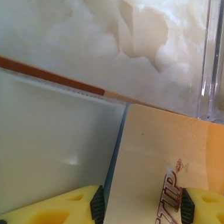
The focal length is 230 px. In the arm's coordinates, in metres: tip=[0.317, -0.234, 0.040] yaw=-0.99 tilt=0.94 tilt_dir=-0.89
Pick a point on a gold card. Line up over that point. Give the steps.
Gold card: at (174, 147)
Spot straight below the gripper: (143, 198)
Gap right in the image ≈ 0.013 m
Gap up in the image ≈ 0.019 m
Image right, in the arm's axes = (cos(yaw), sin(yaw)) = (cos(-0.99), sin(-0.99)) = (0.549, -0.836)
Image up, in the arm's axes = (-sin(yaw), cos(yaw)) = (0.836, 0.549)
Move = gap right * image right + gap up * image up = 0.013 * (0.549, -0.836) + 0.019 * (0.836, 0.549) = (0.023, 0.000) m
Target = tip + move = (0.317, -0.234) + (0.023, 0.000) = (0.340, -0.234) m
Length of the move = sqrt(0.023^2 + 0.000^2) = 0.023 m
Lined up before moving (within 0.02 m)? 0.023 >= 0.02, so no
